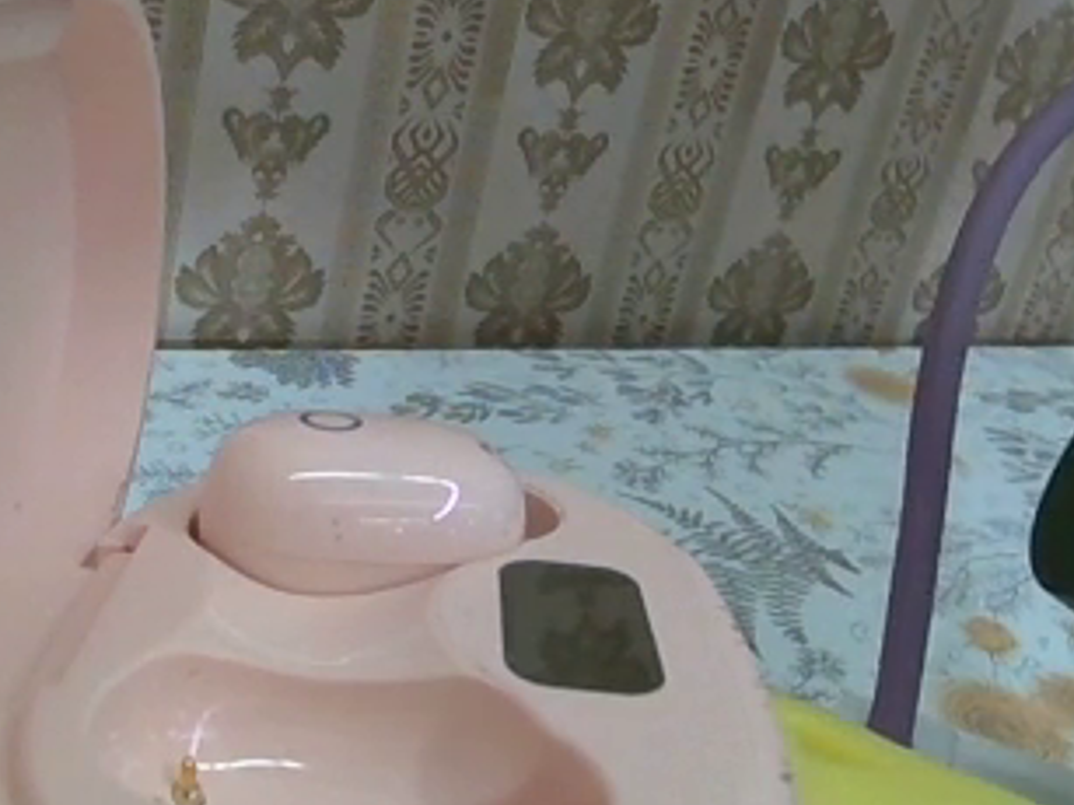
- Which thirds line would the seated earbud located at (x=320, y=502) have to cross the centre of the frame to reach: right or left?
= right
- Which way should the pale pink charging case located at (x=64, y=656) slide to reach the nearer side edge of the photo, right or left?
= left
